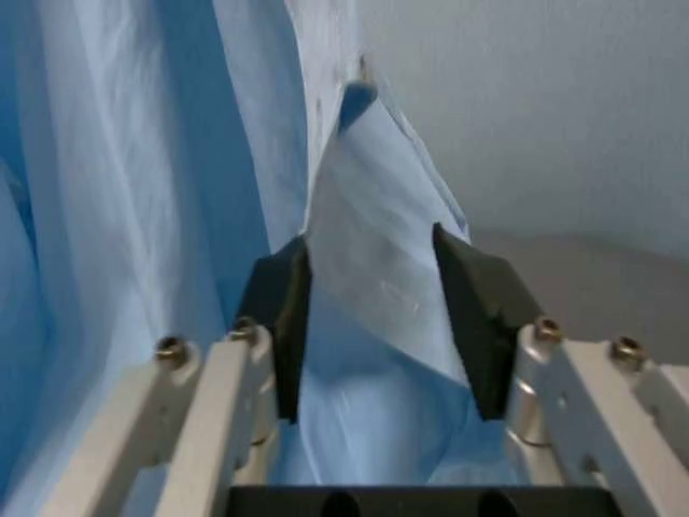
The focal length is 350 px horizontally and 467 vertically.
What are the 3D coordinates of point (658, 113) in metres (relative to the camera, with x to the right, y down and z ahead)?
(0.388, -0.136, 0.423)

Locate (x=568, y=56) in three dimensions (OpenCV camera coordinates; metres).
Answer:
(0.292, -0.197, 0.443)

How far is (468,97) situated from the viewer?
1.658 ft

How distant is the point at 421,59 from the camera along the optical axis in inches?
20.06

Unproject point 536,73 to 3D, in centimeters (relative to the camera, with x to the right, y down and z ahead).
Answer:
(26.2, -18.8, 46.3)

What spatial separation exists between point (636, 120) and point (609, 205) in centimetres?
8.6

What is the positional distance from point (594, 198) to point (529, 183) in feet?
0.278

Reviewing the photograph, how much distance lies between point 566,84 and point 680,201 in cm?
17.5

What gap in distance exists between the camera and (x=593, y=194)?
0.483 m

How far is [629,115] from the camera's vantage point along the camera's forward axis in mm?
437

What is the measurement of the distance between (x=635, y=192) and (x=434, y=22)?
318mm

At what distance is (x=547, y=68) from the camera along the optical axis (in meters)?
0.457

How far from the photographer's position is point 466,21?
18.63 inches

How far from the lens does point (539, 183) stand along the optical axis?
510mm

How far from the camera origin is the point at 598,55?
0.431 metres

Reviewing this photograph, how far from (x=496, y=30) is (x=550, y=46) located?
0.226 ft

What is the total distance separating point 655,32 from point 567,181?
0.497 ft

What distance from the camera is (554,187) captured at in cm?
50.3
